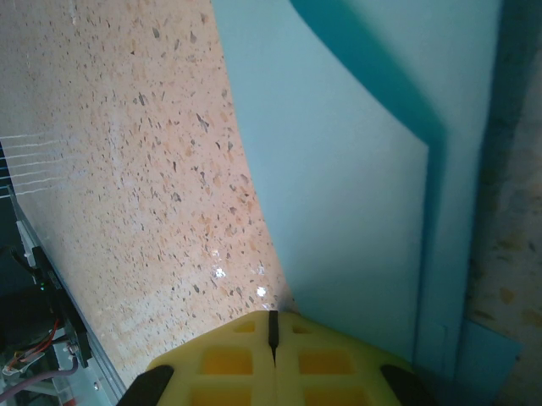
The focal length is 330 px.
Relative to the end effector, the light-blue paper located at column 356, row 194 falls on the right.
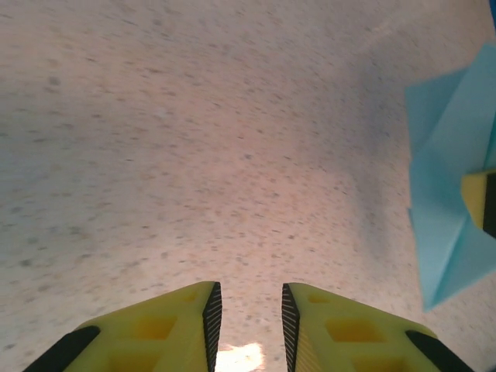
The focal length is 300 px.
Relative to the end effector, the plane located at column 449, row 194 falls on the right.
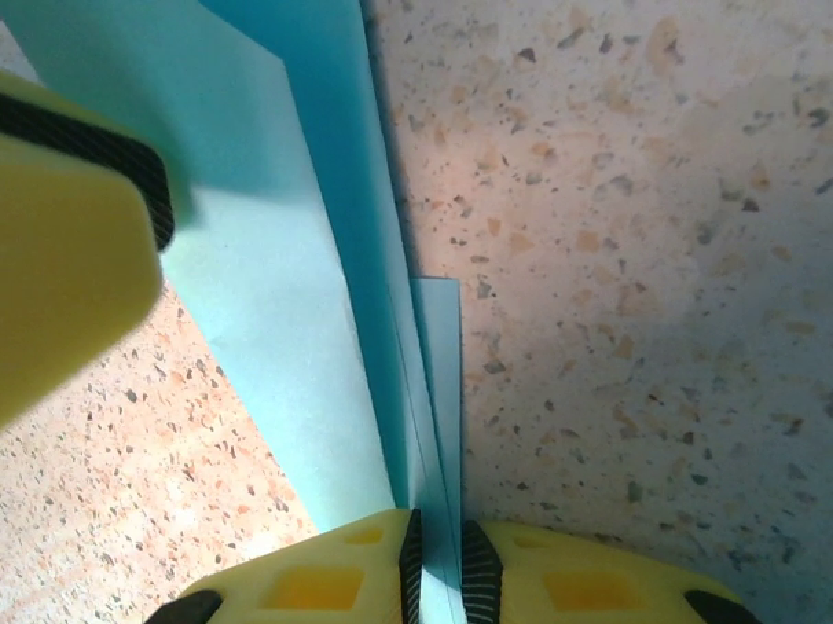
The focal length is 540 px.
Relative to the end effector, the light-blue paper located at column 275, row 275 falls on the left.
